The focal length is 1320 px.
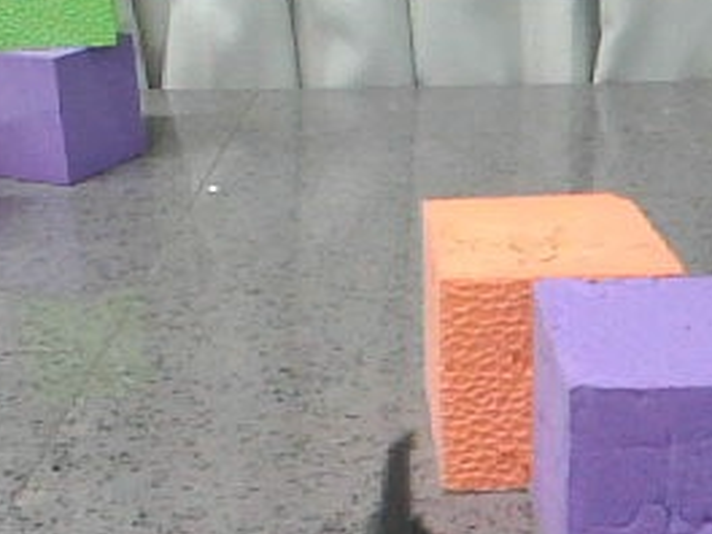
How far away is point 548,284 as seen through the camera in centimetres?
31.7

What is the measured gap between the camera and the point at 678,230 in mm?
526

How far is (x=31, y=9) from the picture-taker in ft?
1.98

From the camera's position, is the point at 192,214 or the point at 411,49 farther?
the point at 411,49

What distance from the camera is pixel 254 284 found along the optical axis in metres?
0.48

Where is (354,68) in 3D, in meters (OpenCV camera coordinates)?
(-0.001, -0.117, 0.783)

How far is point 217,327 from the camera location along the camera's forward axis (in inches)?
17.65

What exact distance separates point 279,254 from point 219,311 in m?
0.06

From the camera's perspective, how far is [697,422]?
26.7 cm

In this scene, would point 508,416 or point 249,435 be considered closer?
point 508,416

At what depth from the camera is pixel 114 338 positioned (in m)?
0.44

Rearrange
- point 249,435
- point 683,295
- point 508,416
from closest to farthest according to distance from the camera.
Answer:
point 683,295 < point 508,416 < point 249,435

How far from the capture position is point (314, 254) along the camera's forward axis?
0.52 metres

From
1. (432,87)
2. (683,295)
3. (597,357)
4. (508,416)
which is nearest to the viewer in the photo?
(597,357)

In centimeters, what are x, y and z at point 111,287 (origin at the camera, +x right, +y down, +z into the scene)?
(-9.0, 0.7, 48.7)

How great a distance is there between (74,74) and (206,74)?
0.642 feet

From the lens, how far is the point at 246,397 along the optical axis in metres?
0.40

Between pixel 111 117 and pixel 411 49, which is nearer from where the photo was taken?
pixel 111 117

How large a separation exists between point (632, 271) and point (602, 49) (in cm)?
46.8

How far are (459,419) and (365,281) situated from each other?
15.5cm

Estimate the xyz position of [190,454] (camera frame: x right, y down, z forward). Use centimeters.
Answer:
(-4.6, 5.2, 36.5)

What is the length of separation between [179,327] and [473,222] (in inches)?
5.22

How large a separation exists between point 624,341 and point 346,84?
52.0 cm
